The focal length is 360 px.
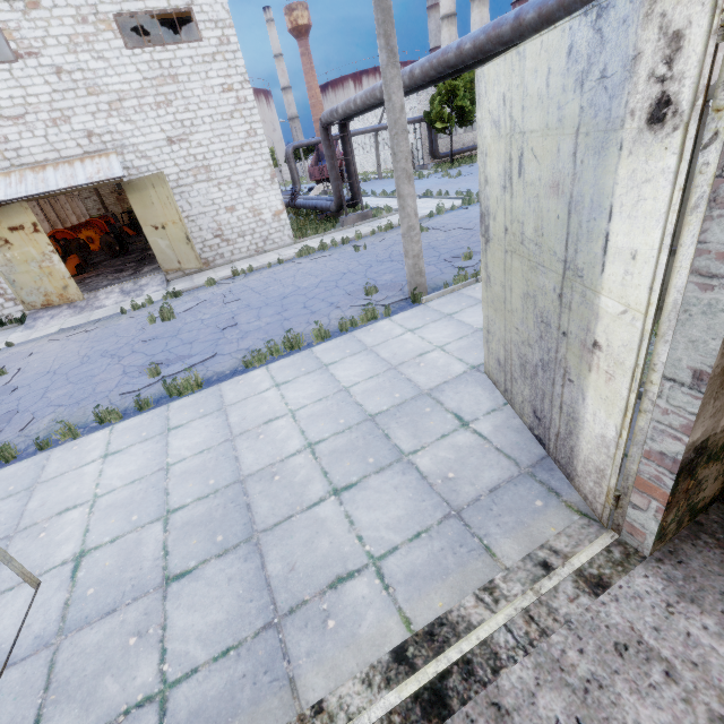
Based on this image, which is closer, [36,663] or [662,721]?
[662,721]

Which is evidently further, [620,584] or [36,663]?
[36,663]

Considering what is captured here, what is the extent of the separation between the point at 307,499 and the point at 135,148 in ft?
56.6

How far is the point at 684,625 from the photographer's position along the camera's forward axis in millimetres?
2639

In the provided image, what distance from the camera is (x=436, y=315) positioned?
8.17 metres

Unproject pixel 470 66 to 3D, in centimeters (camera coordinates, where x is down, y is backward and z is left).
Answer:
(-838, -1025, -306)

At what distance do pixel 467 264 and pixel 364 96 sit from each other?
8149mm

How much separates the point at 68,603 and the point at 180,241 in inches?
582

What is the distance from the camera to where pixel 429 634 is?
9.71 feet

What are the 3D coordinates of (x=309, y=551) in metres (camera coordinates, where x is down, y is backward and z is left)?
(2.00, -3.82, 0.56)

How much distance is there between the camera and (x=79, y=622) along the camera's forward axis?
3.65m

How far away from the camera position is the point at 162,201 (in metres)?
14.8

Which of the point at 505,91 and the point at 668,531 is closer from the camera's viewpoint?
the point at 668,531

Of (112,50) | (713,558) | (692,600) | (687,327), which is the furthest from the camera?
(112,50)

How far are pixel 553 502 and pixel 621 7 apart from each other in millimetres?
3888

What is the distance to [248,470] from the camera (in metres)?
5.06

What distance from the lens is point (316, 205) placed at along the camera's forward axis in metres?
22.6

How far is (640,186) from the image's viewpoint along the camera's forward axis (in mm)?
2139

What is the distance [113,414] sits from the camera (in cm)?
681

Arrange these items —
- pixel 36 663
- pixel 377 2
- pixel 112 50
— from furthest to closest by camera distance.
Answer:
1. pixel 112 50
2. pixel 377 2
3. pixel 36 663

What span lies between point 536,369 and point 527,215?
1596 mm

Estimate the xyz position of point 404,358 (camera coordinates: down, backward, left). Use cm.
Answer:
(-7, -684, -80)

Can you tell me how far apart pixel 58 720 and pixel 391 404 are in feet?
15.2
